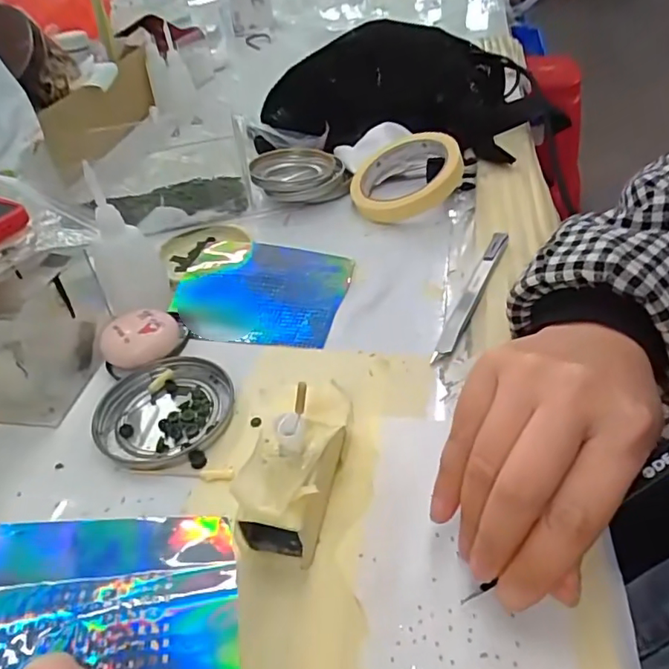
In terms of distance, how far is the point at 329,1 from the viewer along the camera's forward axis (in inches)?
63.92

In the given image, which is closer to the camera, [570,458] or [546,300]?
[570,458]

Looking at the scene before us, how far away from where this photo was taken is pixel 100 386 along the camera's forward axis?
0.337 m

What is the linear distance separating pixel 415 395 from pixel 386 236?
0.180m

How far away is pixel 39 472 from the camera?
29.6 centimetres

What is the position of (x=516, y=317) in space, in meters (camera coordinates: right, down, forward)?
(0.103, -0.009, 0.305)

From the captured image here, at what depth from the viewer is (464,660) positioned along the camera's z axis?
0.207 m

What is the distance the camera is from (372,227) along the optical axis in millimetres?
460

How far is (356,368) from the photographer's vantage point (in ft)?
1.088

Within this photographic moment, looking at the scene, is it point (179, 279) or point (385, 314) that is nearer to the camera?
point (385, 314)

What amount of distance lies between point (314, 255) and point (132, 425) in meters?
0.187

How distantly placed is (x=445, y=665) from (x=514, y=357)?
12.3 centimetres

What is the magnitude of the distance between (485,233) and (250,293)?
0.186 m

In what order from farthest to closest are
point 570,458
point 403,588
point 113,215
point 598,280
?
point 113,215
point 598,280
point 403,588
point 570,458

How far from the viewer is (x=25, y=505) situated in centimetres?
28.1

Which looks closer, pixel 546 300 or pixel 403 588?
pixel 403 588

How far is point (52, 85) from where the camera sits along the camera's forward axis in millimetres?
582

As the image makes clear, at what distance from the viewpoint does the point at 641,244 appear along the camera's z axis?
271 millimetres

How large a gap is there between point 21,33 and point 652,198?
22.99 inches

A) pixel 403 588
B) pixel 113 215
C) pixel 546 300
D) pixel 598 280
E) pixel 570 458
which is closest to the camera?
pixel 570 458

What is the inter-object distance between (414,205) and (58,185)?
322 mm

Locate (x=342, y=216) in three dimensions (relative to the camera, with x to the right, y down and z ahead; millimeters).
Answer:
(7, -107, 488)

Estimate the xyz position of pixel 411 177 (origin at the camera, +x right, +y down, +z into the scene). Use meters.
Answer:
(0.075, -0.152, 0.522)
